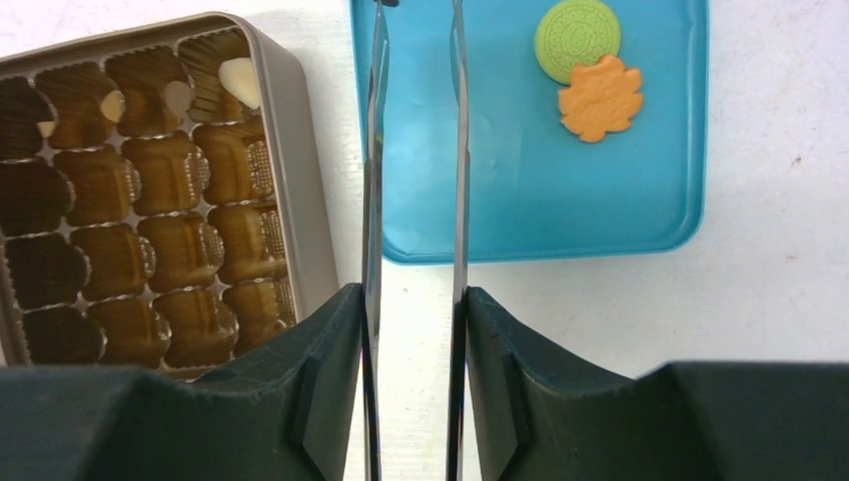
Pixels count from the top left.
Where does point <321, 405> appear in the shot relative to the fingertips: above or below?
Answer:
below
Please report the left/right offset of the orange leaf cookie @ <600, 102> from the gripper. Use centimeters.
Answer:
right by 9.6
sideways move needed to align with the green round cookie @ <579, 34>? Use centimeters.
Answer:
right by 8.7
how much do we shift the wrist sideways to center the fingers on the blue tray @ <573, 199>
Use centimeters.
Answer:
right by 9.0
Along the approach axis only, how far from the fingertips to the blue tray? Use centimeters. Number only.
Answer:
9.4
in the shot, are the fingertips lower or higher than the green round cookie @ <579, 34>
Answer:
lower
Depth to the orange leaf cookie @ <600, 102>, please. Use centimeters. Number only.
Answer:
22.4
